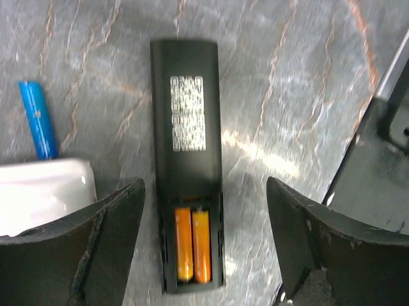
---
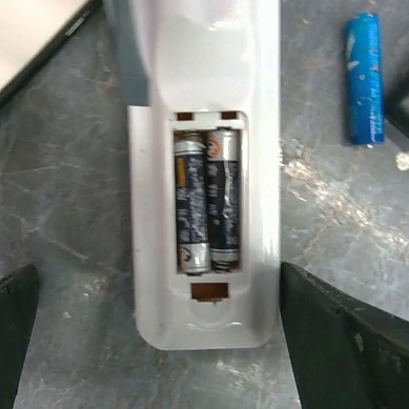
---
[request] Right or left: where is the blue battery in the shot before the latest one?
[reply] Left.
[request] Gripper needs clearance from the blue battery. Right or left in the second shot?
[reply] Left.
